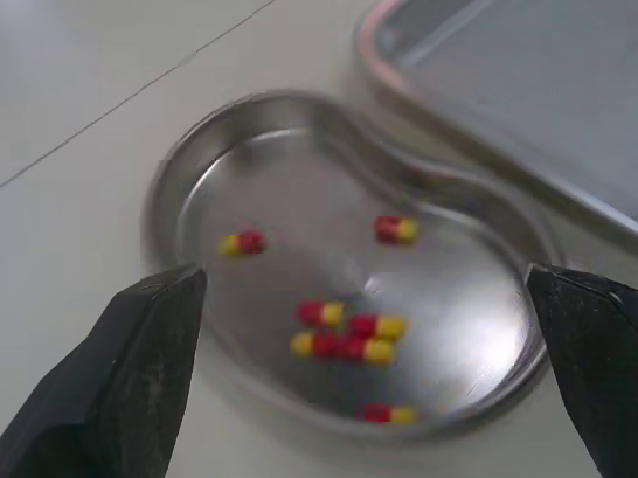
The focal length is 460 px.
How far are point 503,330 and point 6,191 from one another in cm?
26.7

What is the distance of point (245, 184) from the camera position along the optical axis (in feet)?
0.744

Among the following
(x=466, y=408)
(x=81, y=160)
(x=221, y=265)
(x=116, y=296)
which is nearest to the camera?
(x=116, y=296)

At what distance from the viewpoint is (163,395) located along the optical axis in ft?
0.242

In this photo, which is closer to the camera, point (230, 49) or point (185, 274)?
point (185, 274)

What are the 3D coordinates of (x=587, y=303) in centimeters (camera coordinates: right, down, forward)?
(4.7, 1.1, 7.8)

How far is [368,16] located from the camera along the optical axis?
24.8 cm

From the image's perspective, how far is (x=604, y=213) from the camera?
0.175m

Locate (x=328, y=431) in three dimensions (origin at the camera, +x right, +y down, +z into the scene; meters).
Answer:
(0.004, 0.063, 0.151)

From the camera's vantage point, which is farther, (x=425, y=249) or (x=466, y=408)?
(x=425, y=249)

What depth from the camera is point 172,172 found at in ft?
0.705

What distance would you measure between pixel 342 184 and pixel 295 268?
45mm

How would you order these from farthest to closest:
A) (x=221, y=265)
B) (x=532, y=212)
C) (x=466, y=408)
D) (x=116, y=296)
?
(x=221, y=265) → (x=532, y=212) → (x=466, y=408) → (x=116, y=296)

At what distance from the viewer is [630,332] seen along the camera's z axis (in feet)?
0.218

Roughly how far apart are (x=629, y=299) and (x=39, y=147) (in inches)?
11.91

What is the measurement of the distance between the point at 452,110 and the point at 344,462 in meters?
0.170

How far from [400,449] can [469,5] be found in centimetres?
25.2

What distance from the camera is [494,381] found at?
0.153 meters

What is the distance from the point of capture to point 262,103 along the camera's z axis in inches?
8.82

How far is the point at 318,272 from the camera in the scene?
19.8cm

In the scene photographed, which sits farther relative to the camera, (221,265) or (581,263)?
(221,265)

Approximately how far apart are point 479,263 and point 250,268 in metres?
0.097

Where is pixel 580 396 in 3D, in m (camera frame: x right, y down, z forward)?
(0.047, 0.028, 0.080)
